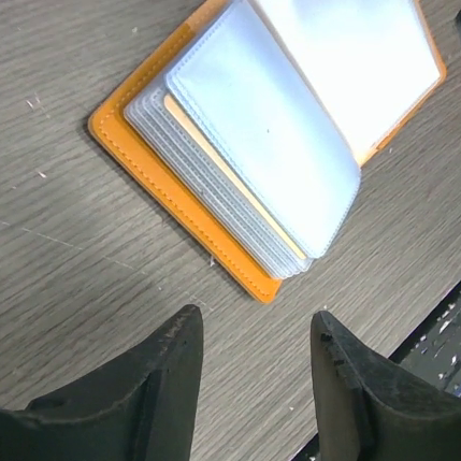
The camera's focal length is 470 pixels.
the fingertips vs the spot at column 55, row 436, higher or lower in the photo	Higher
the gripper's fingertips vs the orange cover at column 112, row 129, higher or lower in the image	Lower
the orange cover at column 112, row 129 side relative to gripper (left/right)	Left
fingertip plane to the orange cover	54 mm
